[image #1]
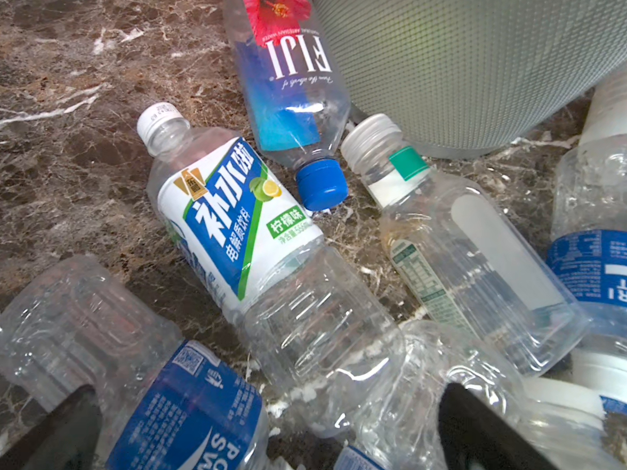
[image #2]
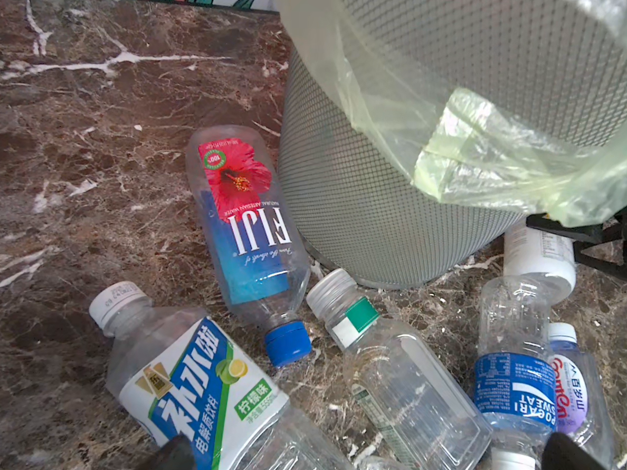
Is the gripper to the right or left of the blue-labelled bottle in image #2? Left.
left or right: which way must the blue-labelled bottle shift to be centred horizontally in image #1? Right.
